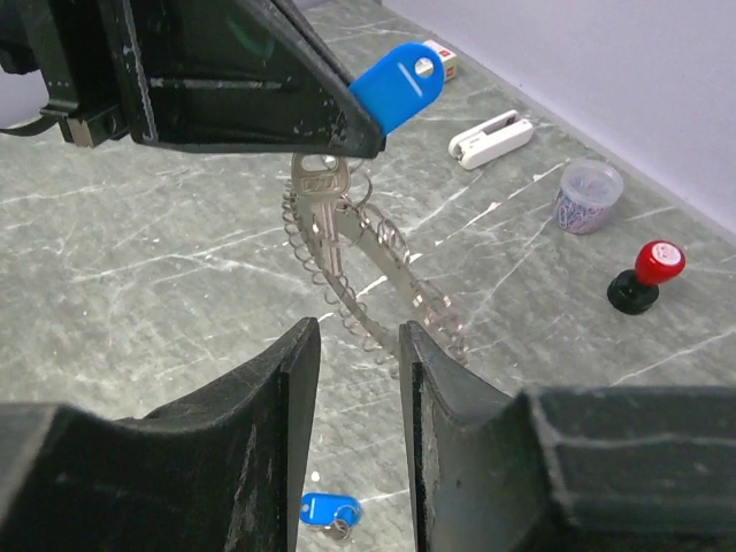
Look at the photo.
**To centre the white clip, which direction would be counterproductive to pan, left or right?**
left

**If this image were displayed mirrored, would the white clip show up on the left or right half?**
left

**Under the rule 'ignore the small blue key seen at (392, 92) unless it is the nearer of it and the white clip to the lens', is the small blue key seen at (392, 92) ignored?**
no

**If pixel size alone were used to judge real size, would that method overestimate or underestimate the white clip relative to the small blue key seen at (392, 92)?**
underestimate

